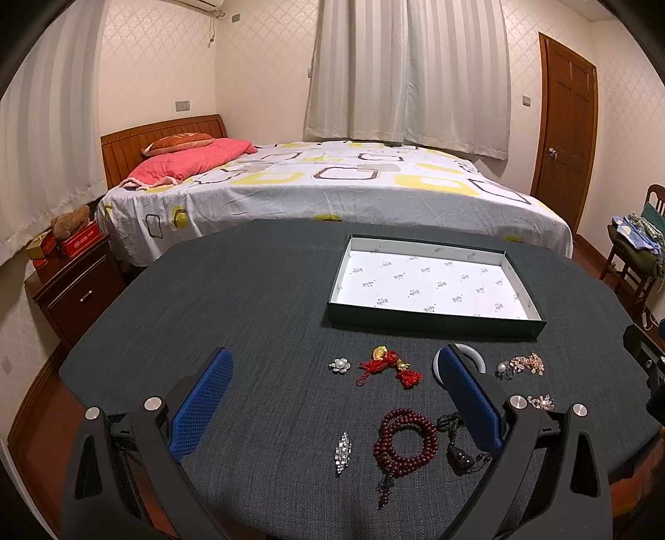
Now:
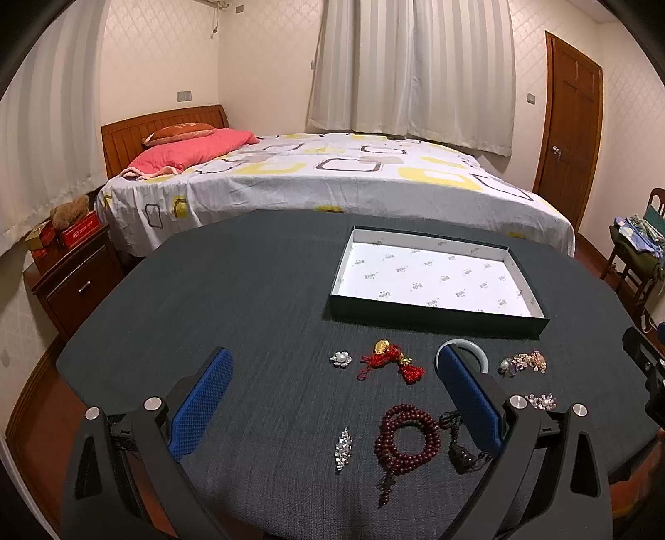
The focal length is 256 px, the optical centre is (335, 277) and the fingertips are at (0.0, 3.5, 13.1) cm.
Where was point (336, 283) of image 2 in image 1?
[335, 291]
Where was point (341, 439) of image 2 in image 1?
[340, 443]
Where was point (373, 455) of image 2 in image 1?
[372, 458]
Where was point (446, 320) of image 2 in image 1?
[443, 325]
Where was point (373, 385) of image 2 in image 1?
[371, 390]
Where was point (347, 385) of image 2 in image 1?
[346, 390]
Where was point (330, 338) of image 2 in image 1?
[329, 345]
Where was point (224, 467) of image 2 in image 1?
[226, 472]
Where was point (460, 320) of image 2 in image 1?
[457, 325]
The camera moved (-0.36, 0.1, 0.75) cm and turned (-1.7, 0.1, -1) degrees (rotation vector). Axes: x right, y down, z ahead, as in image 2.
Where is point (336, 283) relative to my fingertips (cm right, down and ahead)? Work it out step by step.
Same point in image 1: (335, 291)
Lens distortion: small
Corrected for the turn = (335, 291) rotated by (1.7, -0.1, 1) degrees = (334, 283)
Parallax in x = 334 − 336 = -2 px, too small to triangulate
Depth ≈ 36.5 cm
Right of the camera ≈ 0.2 cm
Down from the camera ≈ 0.7 cm
Offset = (right, down, depth) − fingertips = (0.2, 0.7, 36.5) − (0.0, 3.5, 13.1) = (0.2, -2.8, 23.4) cm
Between the fingers? no
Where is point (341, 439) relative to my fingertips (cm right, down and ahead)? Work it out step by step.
Same point in image 1: (340, 443)
Lens distortion: too large to triangulate
Depth ≈ 20.5 cm
Right of the camera ≈ 0.5 cm
Down from the camera ≈ 15.1 cm
Offset = (right, down, depth) − fingertips = (0.5, 15.1, 20.5) − (0.0, 3.5, 13.1) = (0.5, 11.6, 7.4) cm
Between the fingers? no
